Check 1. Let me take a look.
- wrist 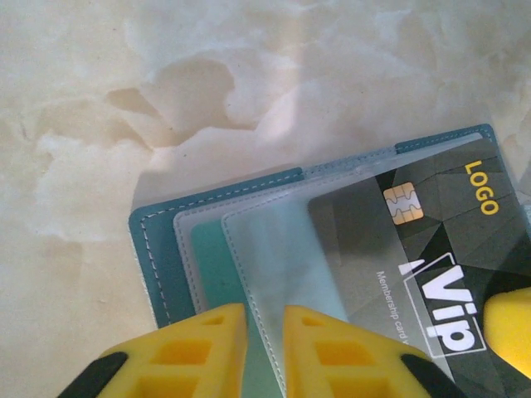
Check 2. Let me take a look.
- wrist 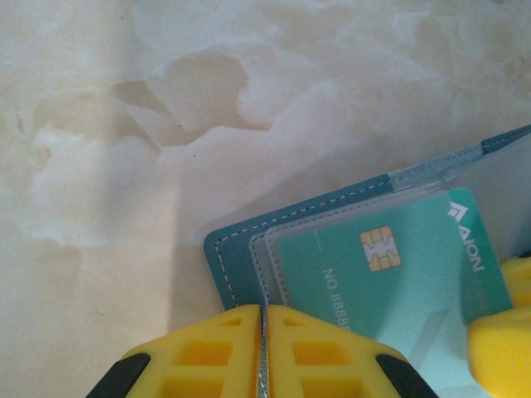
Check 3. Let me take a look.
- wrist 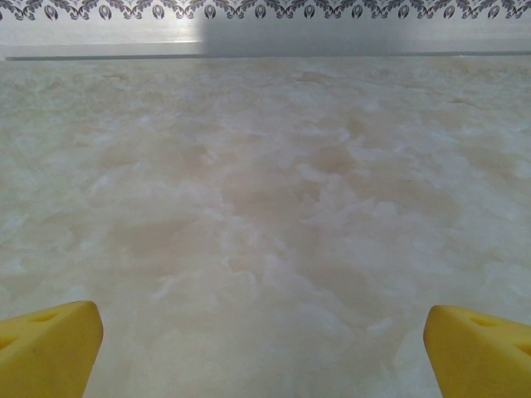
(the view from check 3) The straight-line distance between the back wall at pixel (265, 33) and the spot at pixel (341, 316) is thirty-six centimetres.
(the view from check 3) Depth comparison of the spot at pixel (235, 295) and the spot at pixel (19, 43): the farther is the spot at pixel (19, 43).
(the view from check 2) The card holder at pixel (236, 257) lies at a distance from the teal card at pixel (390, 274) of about four centimetres.
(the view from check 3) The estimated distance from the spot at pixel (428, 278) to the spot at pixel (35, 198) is twenty-six centimetres.
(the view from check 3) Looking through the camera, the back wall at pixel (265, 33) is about forty centimetres away.
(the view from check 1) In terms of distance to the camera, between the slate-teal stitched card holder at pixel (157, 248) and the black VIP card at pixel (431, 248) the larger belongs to the black VIP card.
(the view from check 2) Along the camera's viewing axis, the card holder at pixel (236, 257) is nine centimetres out.
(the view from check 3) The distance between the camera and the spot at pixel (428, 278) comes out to nineteen centimetres.
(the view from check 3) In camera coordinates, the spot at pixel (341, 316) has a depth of seventeen centimetres.
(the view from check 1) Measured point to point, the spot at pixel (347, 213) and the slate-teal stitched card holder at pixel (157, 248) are six centimetres apart.
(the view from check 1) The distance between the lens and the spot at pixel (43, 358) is eight centimetres.
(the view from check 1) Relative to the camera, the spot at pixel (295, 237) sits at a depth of ten centimetres.
